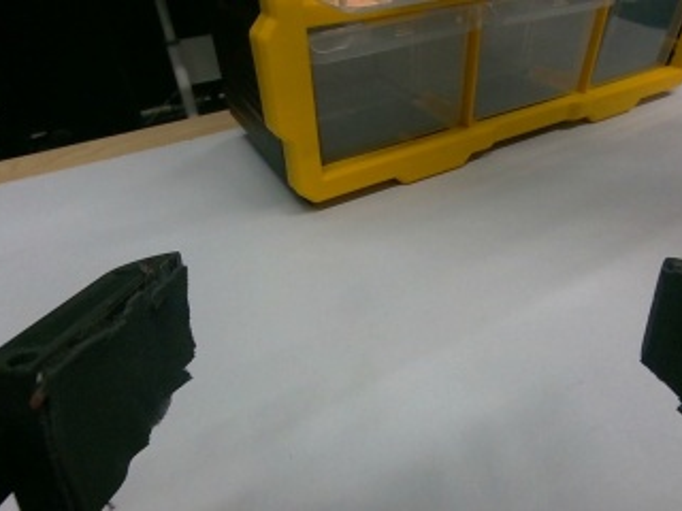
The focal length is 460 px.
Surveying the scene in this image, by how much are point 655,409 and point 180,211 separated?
0.284 metres

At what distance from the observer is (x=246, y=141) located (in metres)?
0.385

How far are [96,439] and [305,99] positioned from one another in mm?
215

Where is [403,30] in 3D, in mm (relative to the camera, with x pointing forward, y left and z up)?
(258, -36, 127)

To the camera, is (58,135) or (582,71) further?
(58,135)

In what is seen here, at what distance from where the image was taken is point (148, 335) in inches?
3.11

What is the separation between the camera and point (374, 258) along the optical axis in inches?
10.32

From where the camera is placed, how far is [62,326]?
69mm

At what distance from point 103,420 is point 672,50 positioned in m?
0.513

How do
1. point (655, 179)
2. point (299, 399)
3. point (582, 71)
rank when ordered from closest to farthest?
point (299, 399) < point (655, 179) < point (582, 71)

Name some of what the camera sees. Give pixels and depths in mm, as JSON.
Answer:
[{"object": "organizer", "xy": [380, 160], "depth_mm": 300}]

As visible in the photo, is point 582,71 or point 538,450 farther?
point 582,71

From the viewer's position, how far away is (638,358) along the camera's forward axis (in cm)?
19.7

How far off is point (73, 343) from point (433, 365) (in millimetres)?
162

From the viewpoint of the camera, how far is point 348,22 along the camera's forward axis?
245mm

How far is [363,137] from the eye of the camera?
0.975ft

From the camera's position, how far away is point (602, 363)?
0.197m

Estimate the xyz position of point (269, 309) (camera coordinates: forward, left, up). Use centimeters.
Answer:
(23.7, 3.6, -2.7)
